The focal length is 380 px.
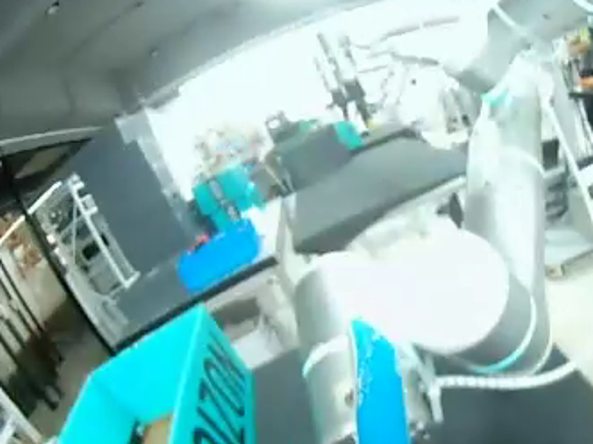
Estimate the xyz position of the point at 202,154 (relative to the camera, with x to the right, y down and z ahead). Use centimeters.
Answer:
(-122.7, -90.1, 475.8)

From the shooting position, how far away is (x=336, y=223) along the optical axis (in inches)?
47.67

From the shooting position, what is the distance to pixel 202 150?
15.574 ft

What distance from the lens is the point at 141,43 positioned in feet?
13.36

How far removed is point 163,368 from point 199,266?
838 mm

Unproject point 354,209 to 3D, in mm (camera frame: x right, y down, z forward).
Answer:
(192, -43, 1259)

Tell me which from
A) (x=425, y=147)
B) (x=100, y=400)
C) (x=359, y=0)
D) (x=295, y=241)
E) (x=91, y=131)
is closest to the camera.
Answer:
(x=100, y=400)

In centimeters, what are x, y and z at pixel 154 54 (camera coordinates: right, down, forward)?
(-195.1, -226.0, 440.8)

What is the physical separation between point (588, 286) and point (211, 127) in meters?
4.39

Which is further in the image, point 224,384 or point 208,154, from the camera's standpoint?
point 208,154

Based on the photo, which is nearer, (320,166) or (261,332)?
(261,332)

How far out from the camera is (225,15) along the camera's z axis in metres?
4.25

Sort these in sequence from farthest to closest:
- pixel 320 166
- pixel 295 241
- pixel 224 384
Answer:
pixel 320 166, pixel 295 241, pixel 224 384

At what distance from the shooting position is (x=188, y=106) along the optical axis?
15.194 feet

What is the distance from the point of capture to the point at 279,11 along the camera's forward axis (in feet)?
13.95

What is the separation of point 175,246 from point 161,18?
3.15 metres

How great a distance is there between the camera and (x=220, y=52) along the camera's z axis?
4.41 meters

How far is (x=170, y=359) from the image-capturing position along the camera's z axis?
23.83 inches

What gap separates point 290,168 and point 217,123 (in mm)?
2835

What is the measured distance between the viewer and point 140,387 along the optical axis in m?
0.61

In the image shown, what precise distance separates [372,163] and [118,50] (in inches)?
148.93

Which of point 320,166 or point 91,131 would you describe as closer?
point 320,166

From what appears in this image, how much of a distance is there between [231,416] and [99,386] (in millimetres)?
326
